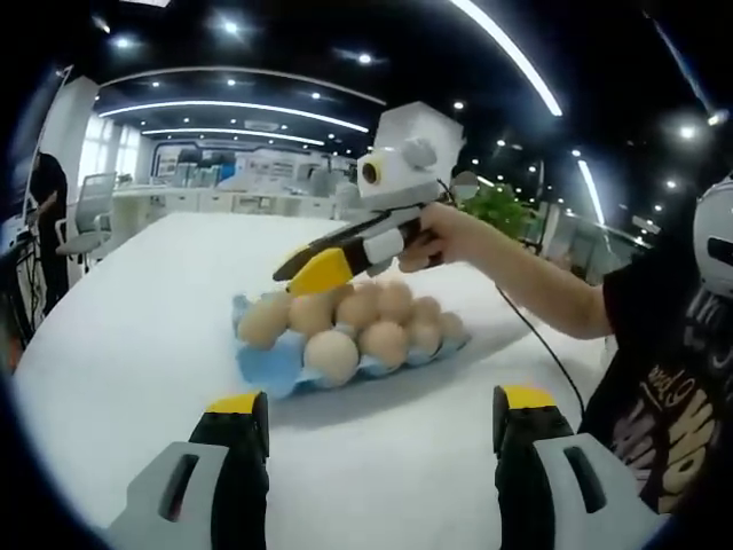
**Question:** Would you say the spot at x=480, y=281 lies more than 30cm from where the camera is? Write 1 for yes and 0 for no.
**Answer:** 1

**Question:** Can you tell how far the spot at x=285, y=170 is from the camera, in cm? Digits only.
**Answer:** 460.5

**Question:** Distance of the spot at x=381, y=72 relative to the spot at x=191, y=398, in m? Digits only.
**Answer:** 4.233

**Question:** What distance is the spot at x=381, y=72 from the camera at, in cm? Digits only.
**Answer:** 276.2

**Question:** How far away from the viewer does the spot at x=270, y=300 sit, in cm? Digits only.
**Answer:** 19.4

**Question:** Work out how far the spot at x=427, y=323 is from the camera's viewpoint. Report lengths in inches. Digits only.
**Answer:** 8.6

